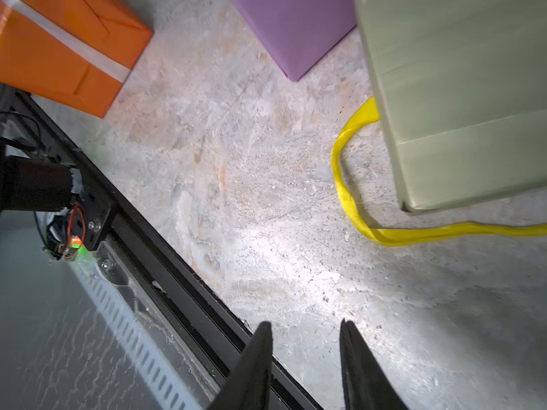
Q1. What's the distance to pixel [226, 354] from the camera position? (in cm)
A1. 22.5 cm.

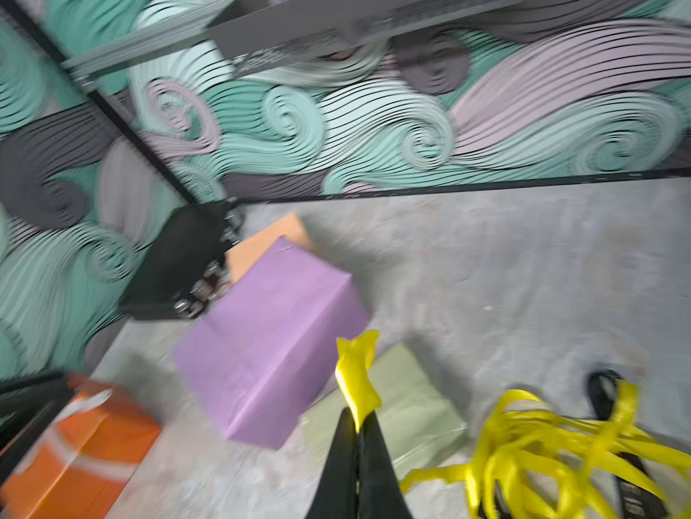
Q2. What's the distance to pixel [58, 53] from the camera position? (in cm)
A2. 62.4 cm.

